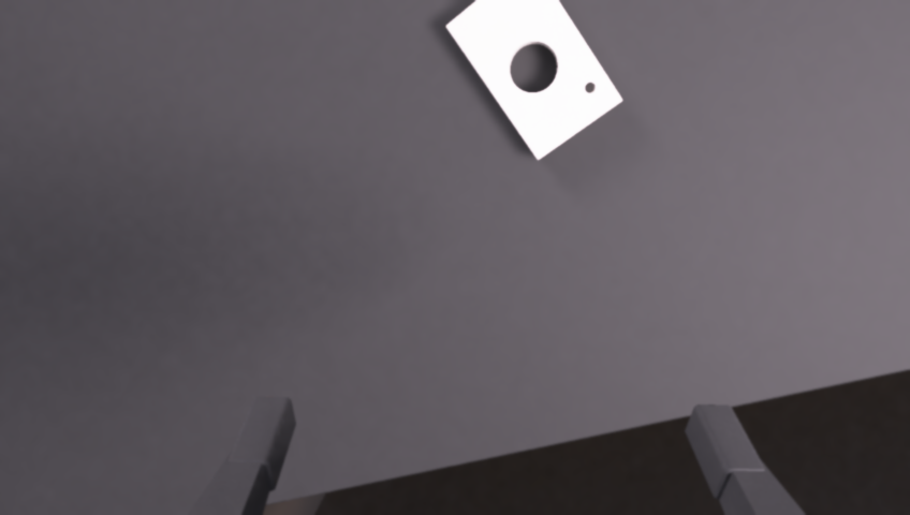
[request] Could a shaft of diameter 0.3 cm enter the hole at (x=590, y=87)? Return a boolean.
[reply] true
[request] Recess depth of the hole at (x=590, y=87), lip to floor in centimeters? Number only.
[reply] 0.8
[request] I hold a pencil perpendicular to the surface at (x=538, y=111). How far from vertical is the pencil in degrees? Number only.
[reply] 0
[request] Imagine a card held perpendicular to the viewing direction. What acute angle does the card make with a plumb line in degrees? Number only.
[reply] 72
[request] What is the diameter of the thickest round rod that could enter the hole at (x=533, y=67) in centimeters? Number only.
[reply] 2.2
